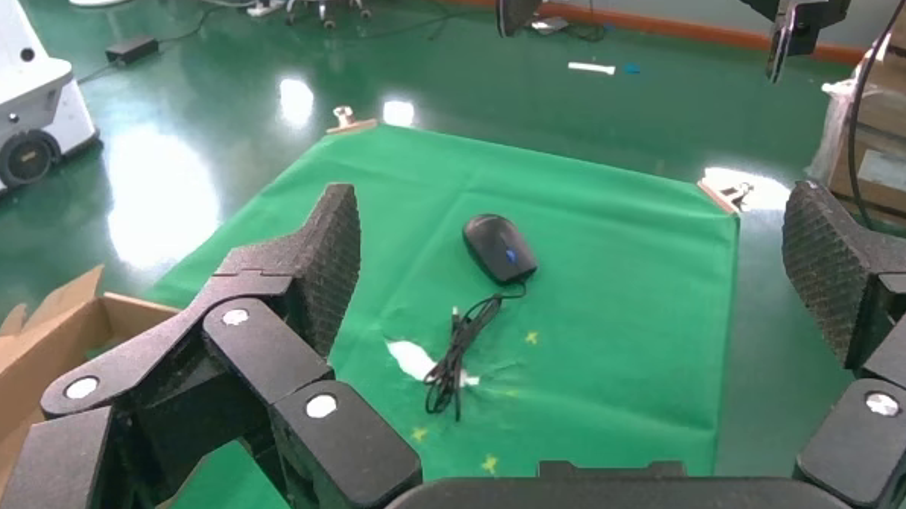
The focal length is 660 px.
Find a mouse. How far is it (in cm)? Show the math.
Position in the image: (499, 245)
Endpoints: (478, 263), (521, 232)
Span in the image = sqrt((521 - 478)**2 + (263 - 232)**2) = 53 px
True span ~ 6.2 cm
Distance = focal length * true span / span in the image = 660 * 6.2 / 53 = 77.2 cm
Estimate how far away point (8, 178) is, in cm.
221.6
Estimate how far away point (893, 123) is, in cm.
189.5
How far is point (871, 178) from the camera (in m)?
2.01
